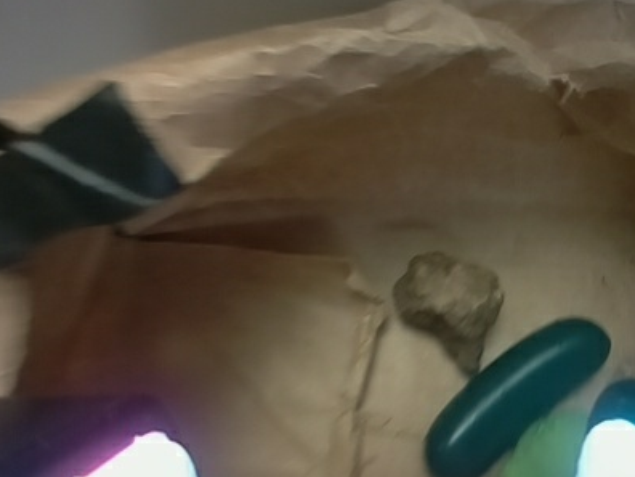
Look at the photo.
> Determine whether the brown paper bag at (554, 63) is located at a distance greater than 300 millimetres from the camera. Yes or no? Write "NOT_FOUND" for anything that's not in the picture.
No
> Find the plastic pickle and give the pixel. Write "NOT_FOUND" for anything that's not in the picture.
(517, 399)
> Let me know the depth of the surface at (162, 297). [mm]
196
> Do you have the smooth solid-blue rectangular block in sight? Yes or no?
No
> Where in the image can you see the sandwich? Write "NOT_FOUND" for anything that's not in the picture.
NOT_FOUND
